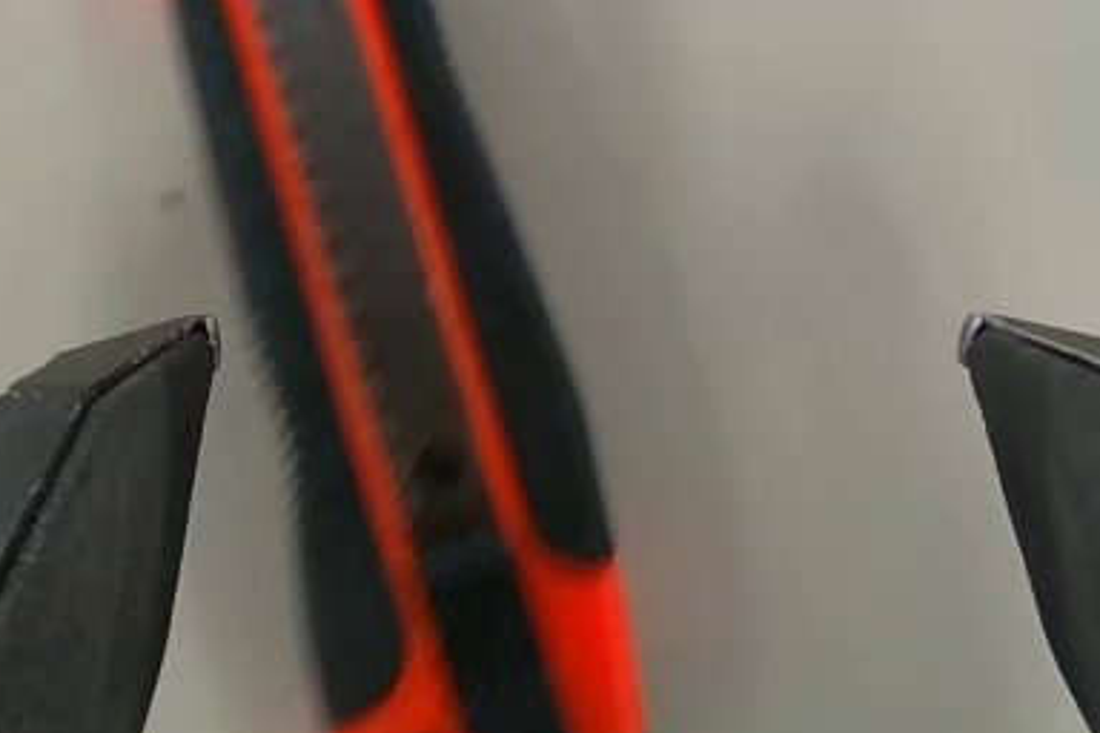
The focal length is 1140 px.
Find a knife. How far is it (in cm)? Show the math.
Pixel: (388, 359)
Opposite edges: (255, 330), (527, 271)
Apparent size = √((527 - 255)² + (330 - 271)²) = 278 px
Real size ≈ 2.9 cm
Depth = focal length × real size / apparent size = 1140 × 2.9 / 278 = 11.9 cm
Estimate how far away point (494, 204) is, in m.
0.122
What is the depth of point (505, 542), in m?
0.119
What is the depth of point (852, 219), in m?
0.136
